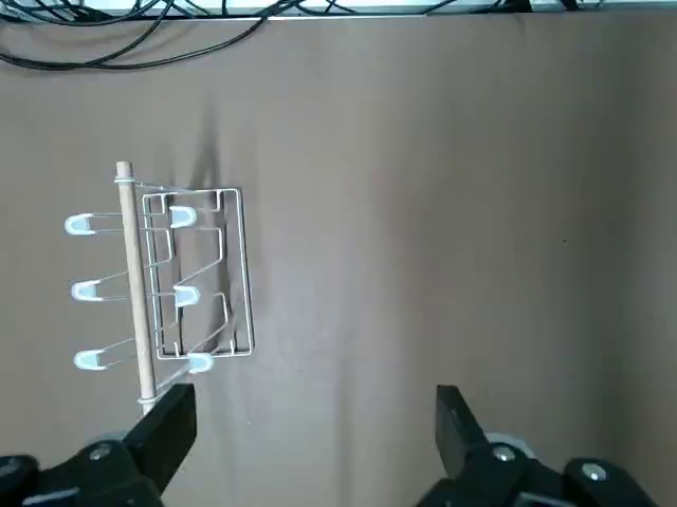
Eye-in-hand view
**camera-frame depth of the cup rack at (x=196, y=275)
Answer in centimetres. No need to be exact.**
57

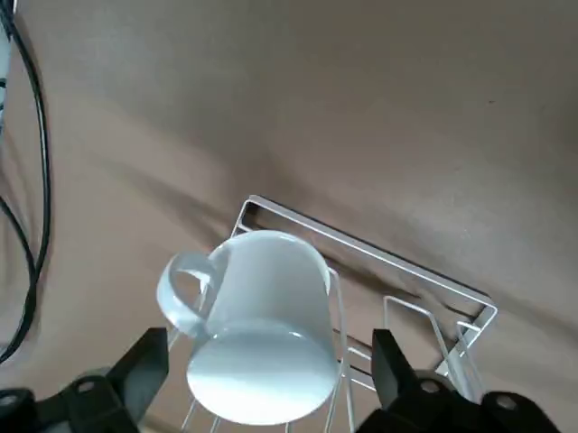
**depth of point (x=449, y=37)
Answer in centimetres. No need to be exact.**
23

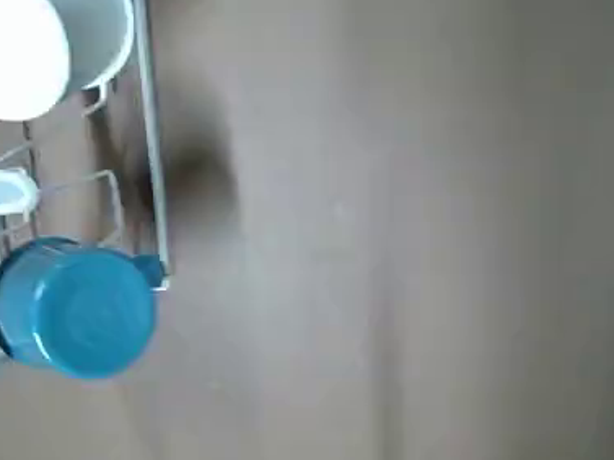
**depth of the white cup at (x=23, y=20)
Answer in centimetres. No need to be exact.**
25

